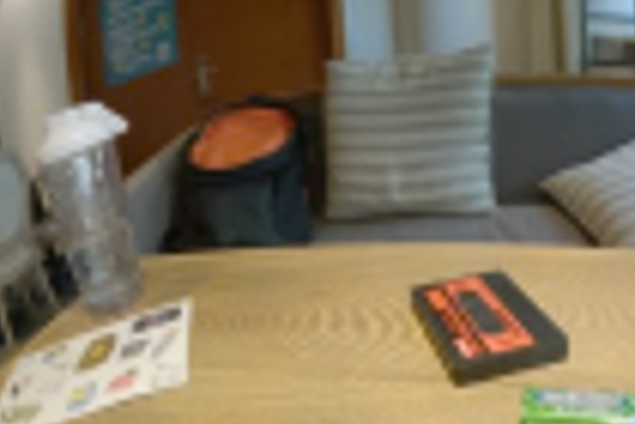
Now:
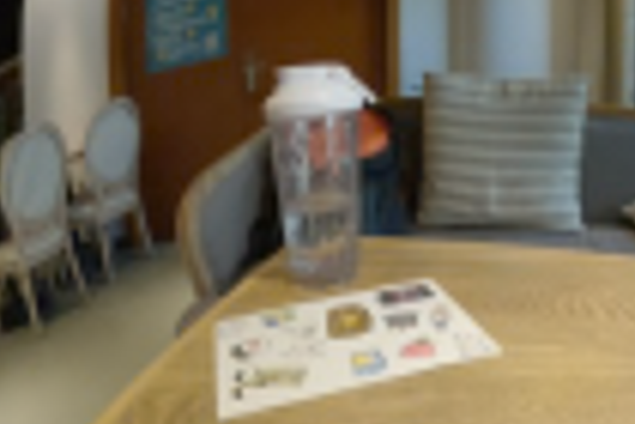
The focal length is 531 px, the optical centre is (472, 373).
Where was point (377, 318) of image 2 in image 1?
[118, 347]
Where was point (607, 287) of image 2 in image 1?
[363, 288]
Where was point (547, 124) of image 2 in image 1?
[449, 101]
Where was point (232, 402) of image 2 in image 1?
out of view
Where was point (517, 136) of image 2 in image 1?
[417, 117]
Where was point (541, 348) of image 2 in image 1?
[226, 373]
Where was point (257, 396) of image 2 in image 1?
out of view
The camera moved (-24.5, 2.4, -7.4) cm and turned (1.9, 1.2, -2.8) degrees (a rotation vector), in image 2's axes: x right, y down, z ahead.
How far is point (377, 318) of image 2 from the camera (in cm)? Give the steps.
Same point in image 1: (118, 347)
Lens distortion: too large to triangulate
Estimated depth ≈ 47.1 cm
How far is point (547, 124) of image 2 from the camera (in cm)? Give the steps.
Same point in image 1: (449, 101)
Lens distortion: too large to triangulate
Estimated depth ≈ 127.2 cm
